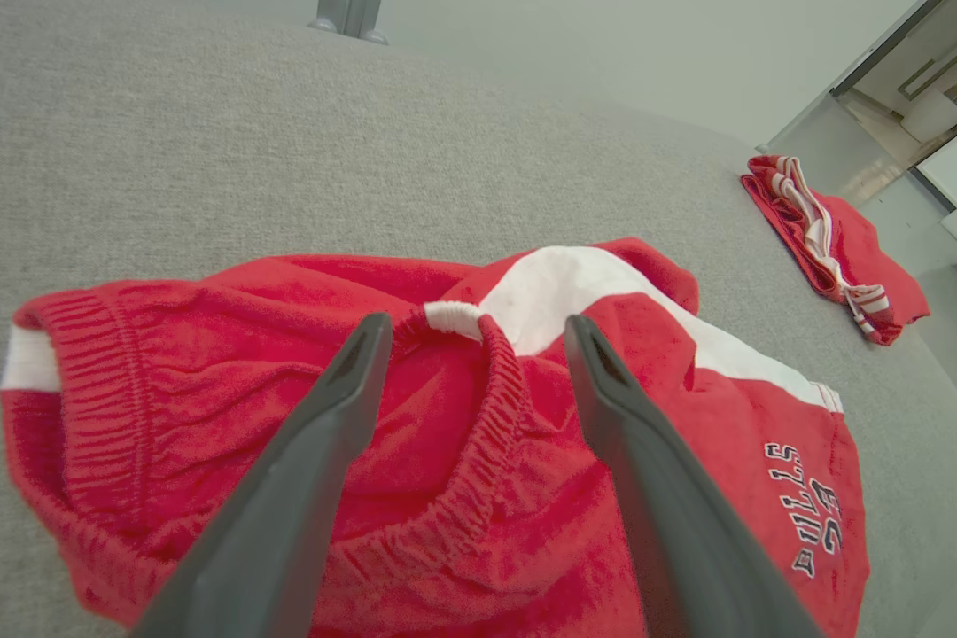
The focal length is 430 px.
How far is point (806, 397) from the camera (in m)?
0.25
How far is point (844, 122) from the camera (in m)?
3.36
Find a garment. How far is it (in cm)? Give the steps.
Position in the image: (857, 277)
Edges: (764, 155), (901, 331)
Span in the image = √((901 − 764)² + (331 − 155)²) = 223 px
Real span ≈ 19.4 cm
Depth = focal length × real span / span in the image = 430 × 19.4 / 223 = 37.4 cm
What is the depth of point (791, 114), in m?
0.96
